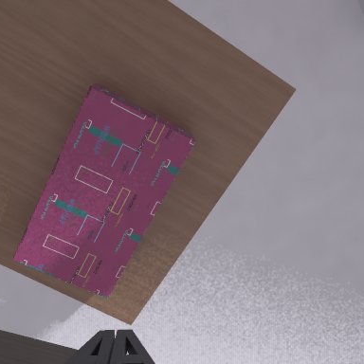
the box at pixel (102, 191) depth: 0.320 m
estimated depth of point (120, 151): 0.309 m
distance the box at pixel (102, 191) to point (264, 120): 0.164 m
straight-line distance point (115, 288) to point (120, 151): 0.165 m
